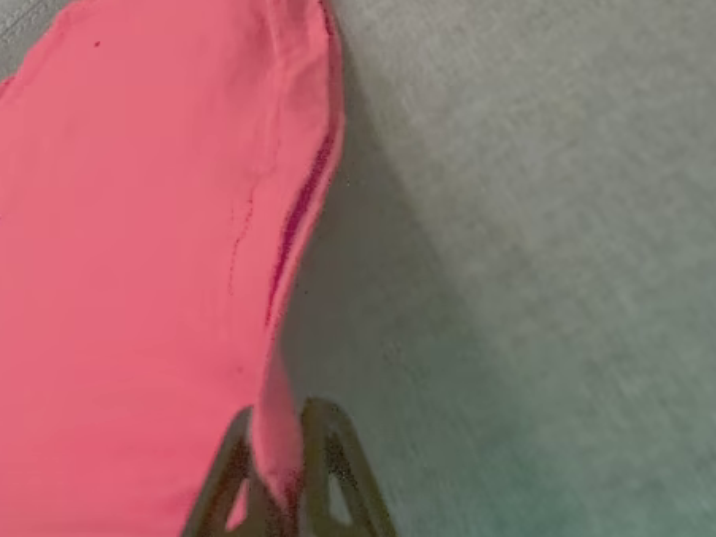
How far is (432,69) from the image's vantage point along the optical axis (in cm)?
21.2

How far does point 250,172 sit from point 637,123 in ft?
0.290

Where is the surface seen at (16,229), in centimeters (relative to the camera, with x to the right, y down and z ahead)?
(-11.0, -1.3, 24.7)

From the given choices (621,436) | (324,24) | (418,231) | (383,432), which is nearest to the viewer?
(621,436)

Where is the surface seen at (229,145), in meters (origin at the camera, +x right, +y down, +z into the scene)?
(-0.034, -0.032, 0.208)

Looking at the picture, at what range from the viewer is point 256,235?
179 mm

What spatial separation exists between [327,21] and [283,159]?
0.054 meters

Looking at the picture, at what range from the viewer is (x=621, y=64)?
0.607ft

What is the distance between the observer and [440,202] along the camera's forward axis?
18.8cm

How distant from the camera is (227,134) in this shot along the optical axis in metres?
0.210

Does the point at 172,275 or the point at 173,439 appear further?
the point at 172,275

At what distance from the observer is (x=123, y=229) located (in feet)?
0.706

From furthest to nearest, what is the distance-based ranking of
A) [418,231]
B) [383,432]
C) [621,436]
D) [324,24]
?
[324,24]
[418,231]
[383,432]
[621,436]

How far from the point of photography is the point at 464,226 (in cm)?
18.1

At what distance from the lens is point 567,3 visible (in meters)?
0.202

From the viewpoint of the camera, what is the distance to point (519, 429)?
0.153 meters

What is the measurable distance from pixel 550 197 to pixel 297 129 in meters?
0.062

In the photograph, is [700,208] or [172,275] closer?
[700,208]

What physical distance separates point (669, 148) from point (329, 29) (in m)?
0.097

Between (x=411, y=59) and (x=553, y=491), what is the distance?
12.2cm

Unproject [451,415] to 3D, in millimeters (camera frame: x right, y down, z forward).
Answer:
(19, 30, 160)

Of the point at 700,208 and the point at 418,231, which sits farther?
the point at 418,231
